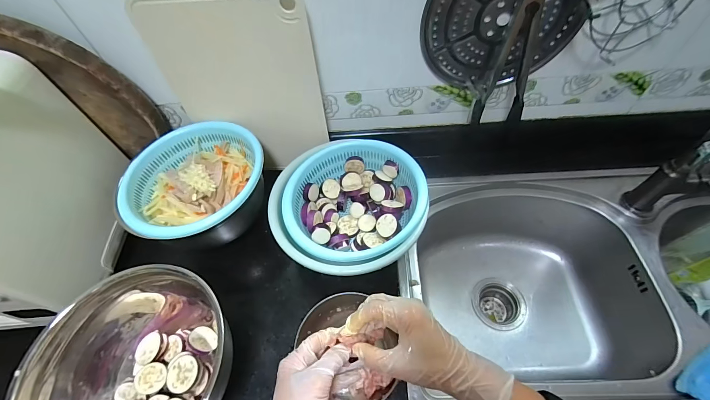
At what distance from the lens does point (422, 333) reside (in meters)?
0.292

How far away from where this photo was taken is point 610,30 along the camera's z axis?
442 mm

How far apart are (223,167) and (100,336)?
301mm

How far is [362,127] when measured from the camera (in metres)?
0.618

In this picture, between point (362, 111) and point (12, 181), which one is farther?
point (362, 111)

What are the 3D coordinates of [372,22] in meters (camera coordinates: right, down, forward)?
(0.026, -0.262, 0.460)

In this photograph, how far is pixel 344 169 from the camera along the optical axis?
590 millimetres

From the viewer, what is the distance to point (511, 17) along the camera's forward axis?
43.1cm

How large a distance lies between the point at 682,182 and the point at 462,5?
17.92 inches

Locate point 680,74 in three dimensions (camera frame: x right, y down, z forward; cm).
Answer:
(54.7, -21.1, 51.9)

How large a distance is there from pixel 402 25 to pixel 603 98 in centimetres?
40.3

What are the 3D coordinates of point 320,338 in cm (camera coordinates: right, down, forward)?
(-3.7, 14.8, 33.3)

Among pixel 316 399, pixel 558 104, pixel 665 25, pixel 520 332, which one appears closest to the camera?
pixel 316 399

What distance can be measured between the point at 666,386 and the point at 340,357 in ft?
1.522

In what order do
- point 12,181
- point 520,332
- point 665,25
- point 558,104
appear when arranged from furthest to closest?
point 520,332, point 558,104, point 665,25, point 12,181

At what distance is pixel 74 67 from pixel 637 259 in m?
0.937

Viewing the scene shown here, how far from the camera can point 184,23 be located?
44.3cm

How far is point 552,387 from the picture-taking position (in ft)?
1.420

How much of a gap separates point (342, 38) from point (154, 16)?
0.263 meters

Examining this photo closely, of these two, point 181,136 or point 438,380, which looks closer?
point 438,380

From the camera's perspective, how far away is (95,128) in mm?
531

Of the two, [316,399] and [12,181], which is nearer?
[316,399]

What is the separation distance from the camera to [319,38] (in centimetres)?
47.8
